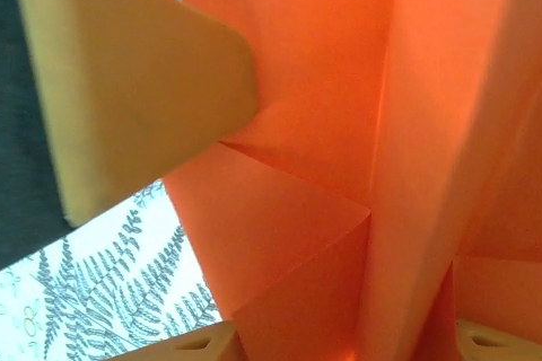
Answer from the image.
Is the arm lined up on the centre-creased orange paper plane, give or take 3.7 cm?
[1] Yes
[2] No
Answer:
[2] No
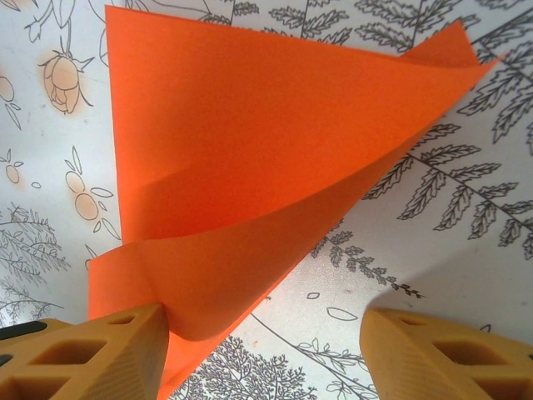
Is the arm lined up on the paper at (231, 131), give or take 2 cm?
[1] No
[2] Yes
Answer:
[1] No
